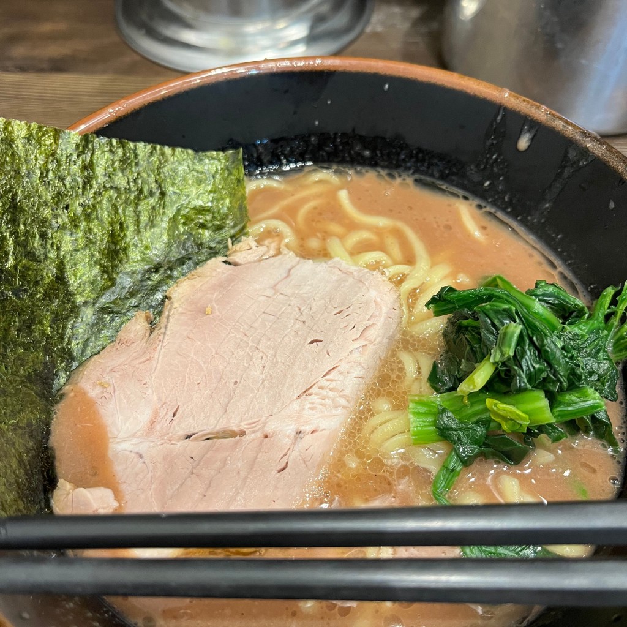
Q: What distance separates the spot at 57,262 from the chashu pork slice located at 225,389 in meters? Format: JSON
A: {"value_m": 0.052}
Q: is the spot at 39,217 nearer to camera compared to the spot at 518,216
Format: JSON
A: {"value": true}
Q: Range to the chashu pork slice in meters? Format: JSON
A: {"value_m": 0.191}
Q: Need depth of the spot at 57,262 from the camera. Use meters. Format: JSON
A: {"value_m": 0.189}
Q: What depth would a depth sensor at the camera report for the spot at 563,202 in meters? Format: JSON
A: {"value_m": 0.215}
